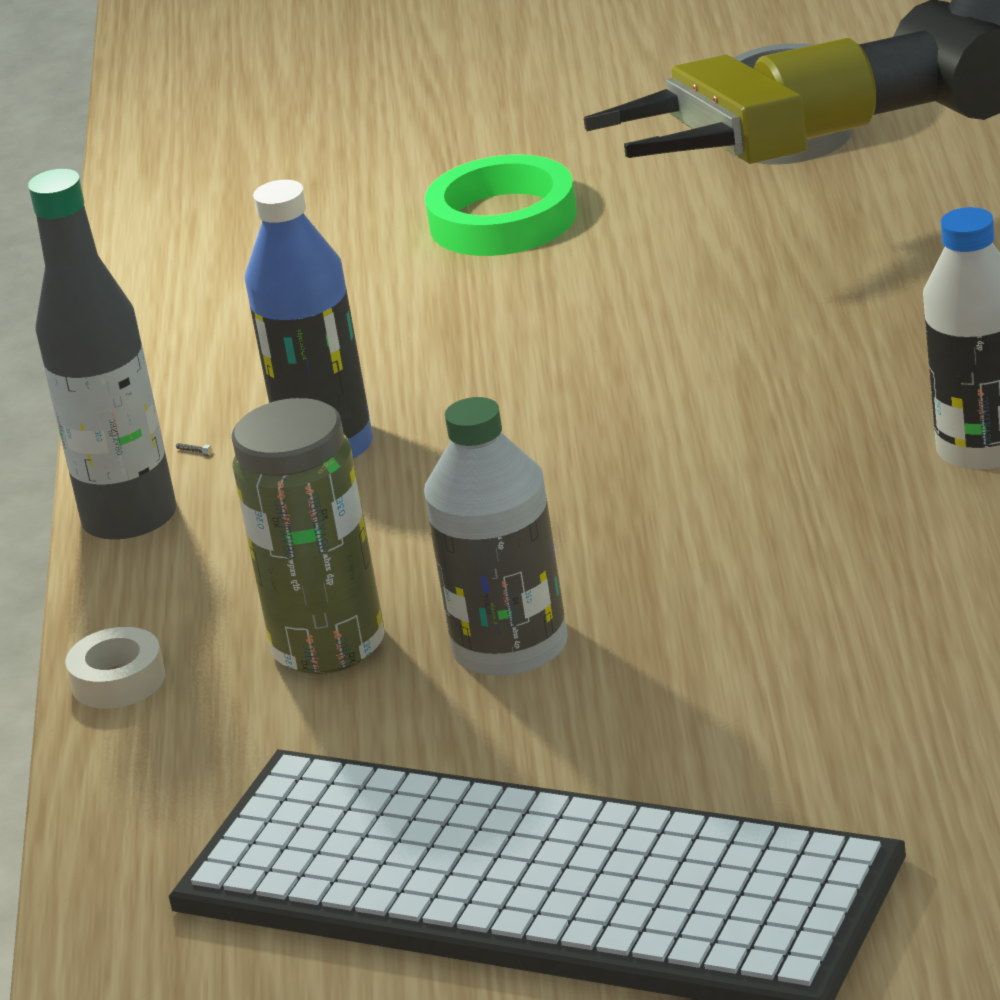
From the viewpoint of this photo, the jar @ (307, 535) is 1.98 meters away.
The z-distance from the camera to the bolt @ (203, 450) is 2.26 meters.
Between the spot at pixel (502, 253) and the jar @ (307, 535), the distance is 0.50 meters.
The distance from the camera to the spot at pixel (987, 477) is 2.11 meters.
The bottle @ (97, 373) is at a depth of 2.13 meters.
Relative to the camera, the spot at pixel (148, 670) sits at a depth of 2.03 meters.
The depth of the spot at pixel (221, 679) is 2.04 meters.
As the crow flies, the bottle @ (97, 373) to the bolt @ (203, 450) is 0.15 meters.
